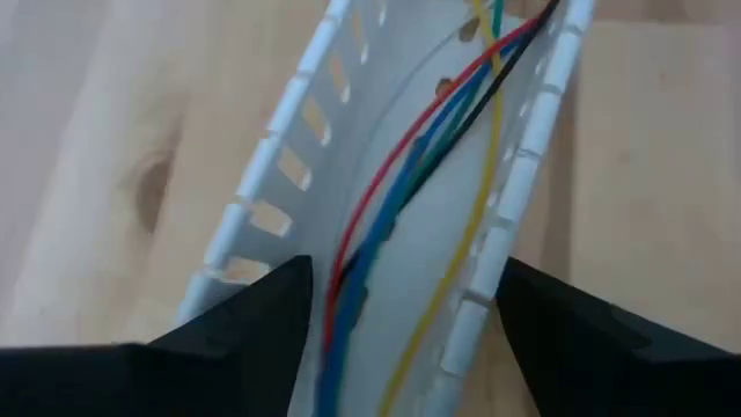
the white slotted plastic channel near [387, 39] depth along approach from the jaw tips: 0.045 meters
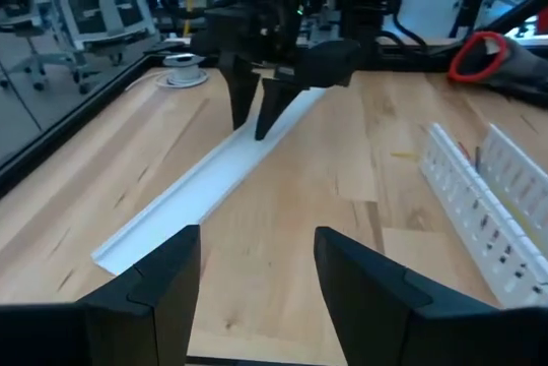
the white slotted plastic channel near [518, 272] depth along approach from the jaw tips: 0.074 meters
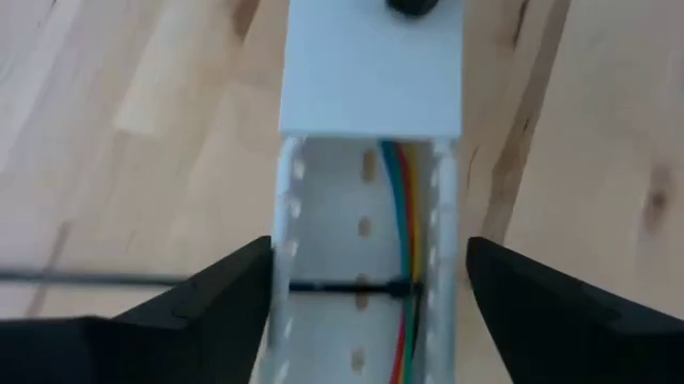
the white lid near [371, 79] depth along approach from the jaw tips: 0.012 meters
